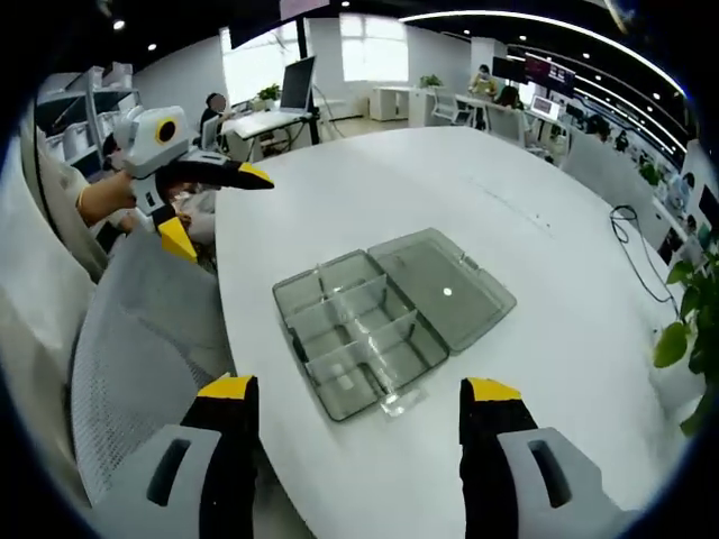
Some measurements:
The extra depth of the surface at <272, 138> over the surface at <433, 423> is 2764 mm.
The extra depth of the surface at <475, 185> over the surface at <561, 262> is 180 mm.
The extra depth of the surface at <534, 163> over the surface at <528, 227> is 280 mm.
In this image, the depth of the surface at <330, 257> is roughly 345 mm.
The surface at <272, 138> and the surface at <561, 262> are 3706 mm apart.
